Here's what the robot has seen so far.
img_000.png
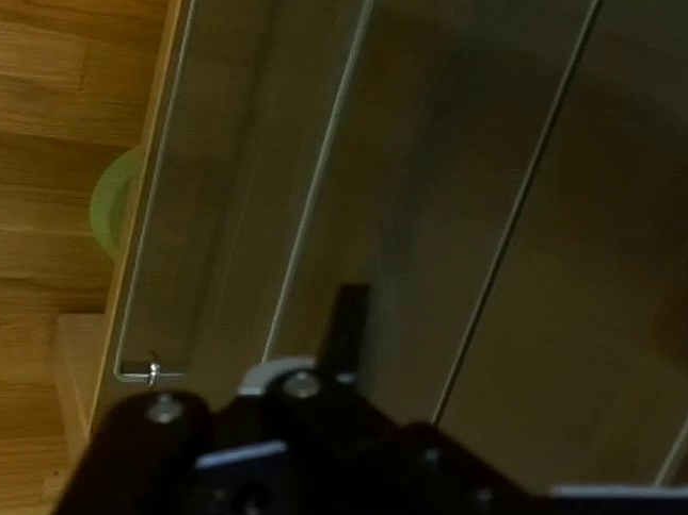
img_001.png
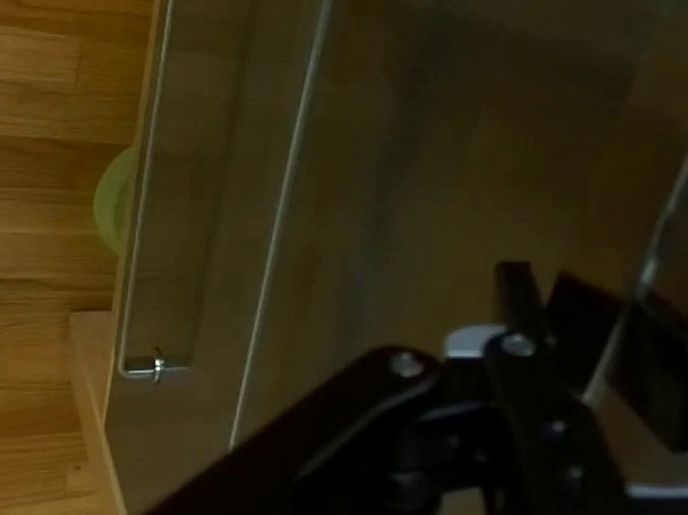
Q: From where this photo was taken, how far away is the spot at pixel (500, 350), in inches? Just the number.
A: 5.0
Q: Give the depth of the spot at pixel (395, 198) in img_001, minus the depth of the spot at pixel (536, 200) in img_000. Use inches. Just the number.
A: 2.1
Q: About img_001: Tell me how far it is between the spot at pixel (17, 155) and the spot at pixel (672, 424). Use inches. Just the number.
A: 33.6
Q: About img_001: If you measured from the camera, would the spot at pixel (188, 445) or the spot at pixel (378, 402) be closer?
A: spot at pixel (378, 402)
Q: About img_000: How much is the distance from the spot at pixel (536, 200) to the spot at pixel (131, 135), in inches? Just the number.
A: 28.6
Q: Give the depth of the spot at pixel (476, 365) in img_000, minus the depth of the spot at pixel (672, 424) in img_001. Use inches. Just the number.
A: 5.8
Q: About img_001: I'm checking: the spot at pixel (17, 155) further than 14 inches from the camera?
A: Yes.
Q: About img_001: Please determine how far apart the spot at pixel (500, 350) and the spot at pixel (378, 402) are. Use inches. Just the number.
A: 1.0
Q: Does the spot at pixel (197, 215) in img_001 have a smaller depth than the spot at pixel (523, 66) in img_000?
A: No.
